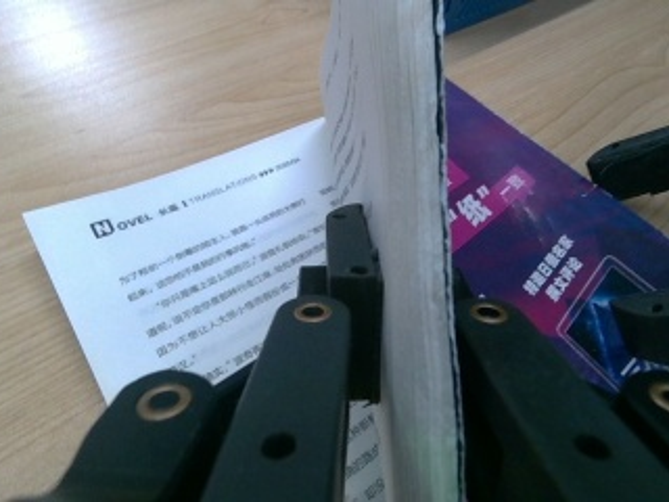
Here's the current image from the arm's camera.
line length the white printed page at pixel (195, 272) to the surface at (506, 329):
10.9 cm
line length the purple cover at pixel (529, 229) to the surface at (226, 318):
11.0 cm
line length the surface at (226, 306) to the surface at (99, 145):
9.5 cm
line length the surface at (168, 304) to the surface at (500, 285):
10.6 cm
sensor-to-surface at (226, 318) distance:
14.3 cm
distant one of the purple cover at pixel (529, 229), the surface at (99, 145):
the surface at (99, 145)
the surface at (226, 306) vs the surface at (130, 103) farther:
the surface at (130, 103)
